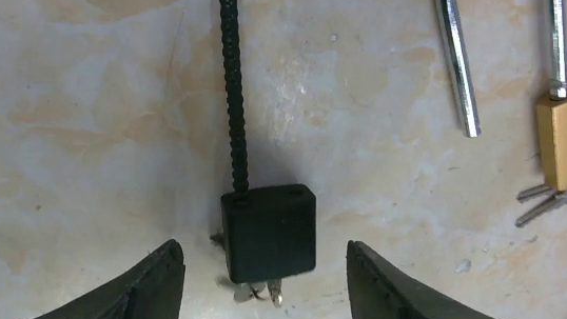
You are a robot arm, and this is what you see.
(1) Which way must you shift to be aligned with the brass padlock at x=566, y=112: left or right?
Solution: Right
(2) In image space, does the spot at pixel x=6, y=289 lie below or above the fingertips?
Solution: Below
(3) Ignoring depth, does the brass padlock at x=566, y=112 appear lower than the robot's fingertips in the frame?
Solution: No
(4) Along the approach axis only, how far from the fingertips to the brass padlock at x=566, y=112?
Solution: 5.4 cm
